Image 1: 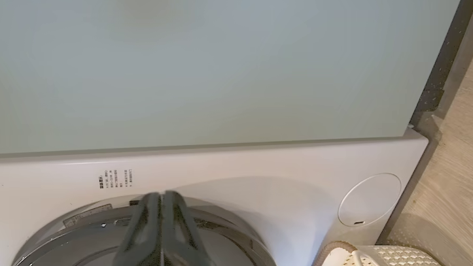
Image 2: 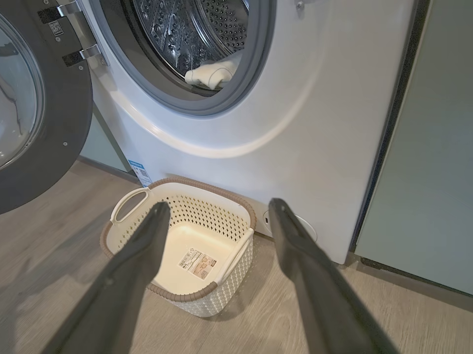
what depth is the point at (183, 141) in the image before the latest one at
roughly 39.1 centimetres

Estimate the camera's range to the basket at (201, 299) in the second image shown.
roughly 34.2 centimetres

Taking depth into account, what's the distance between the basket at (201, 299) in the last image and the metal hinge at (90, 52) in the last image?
roughly 46.0 centimetres

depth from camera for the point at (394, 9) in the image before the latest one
roughly 40.6 centimetres

